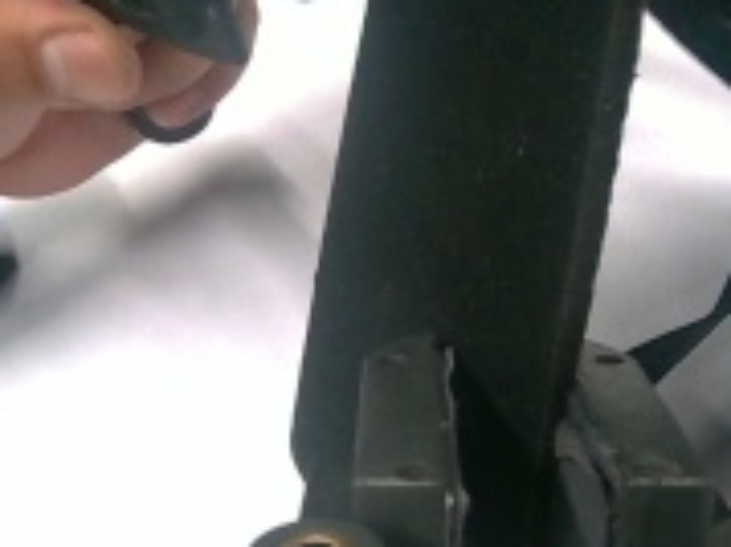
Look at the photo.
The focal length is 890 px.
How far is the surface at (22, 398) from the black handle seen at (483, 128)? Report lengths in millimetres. 196 millimetres
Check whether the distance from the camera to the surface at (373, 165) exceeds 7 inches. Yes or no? no
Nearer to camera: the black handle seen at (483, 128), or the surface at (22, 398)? the black handle seen at (483, 128)
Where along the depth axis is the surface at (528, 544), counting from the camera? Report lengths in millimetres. 84 millimetres
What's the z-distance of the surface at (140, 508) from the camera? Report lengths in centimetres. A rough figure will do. 20 centimetres
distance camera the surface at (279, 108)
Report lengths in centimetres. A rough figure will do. 29 centimetres
